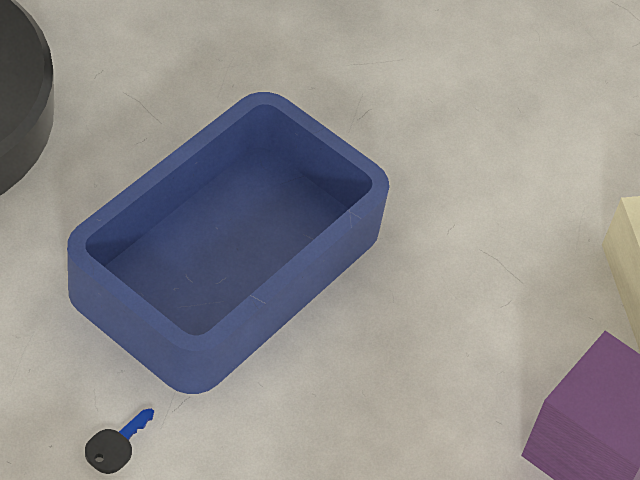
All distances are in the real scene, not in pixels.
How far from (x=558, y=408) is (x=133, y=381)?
18.5cm

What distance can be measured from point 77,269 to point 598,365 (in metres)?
0.227

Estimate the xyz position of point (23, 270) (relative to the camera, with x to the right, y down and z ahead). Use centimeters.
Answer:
(-13.5, 1.4, 74.4)

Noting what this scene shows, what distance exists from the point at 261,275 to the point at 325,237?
41 mm

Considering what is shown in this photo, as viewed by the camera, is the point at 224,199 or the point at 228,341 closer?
the point at 228,341

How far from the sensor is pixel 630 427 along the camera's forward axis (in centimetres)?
67.3

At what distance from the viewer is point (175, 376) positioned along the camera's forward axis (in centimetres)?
70.6

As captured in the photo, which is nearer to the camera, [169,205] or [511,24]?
[169,205]

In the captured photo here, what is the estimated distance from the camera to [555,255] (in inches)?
30.80

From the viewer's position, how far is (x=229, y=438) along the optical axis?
2.307ft

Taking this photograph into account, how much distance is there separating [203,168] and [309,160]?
0.052 m

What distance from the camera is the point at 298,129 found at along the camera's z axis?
77.1cm

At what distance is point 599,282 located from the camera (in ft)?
2.544

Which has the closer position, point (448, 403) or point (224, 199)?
point (448, 403)

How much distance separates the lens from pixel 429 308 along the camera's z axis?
2.479 feet

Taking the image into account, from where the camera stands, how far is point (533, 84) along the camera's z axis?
2.782 feet

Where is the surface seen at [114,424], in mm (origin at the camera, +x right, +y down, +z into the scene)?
(-88, 79, 701)

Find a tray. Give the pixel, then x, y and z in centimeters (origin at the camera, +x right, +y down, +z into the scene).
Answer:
(225, 240), at (-4.4, 0.0, 76.3)
